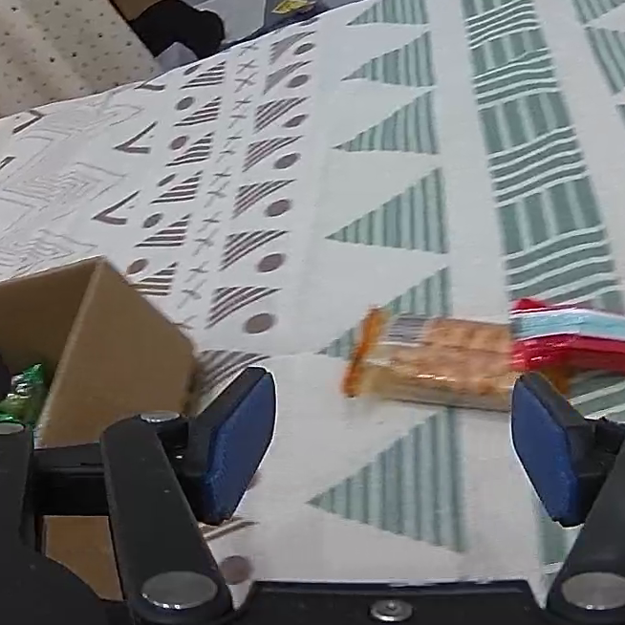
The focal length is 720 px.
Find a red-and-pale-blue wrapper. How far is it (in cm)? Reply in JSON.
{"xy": [591, 339], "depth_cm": 28.3}
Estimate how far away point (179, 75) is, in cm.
64.9
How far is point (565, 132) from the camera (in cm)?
41.5
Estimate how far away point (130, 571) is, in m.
0.06
